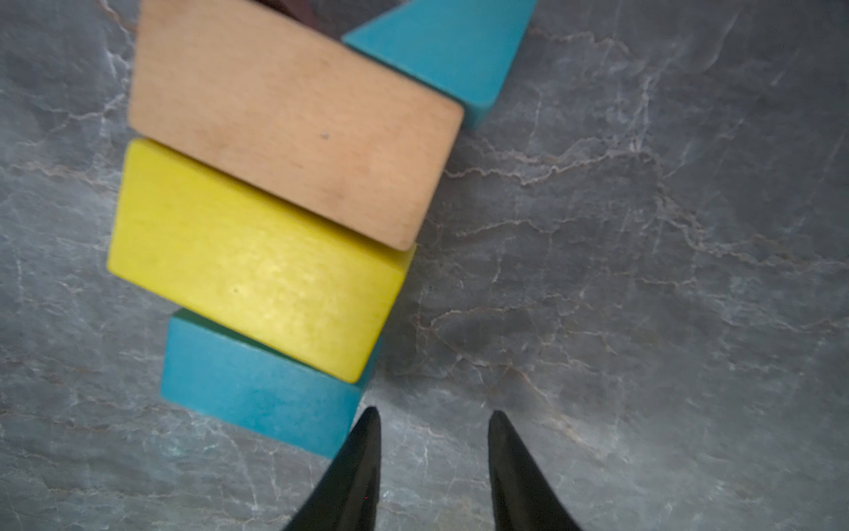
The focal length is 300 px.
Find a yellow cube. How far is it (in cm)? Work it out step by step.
Position in the image: (222, 248)
Edges: (117, 207), (386, 316)
Apparent span = sqrt((386 - 117)^2 + (316 - 207)^2) = 290 px
Actual span ≈ 6.0 cm
Depth = focal length * actual span / apparent span = 300 * 6.0 / 290 = 6.2 cm
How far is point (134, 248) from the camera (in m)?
0.064
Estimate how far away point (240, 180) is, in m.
0.064
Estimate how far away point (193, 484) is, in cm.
11.9
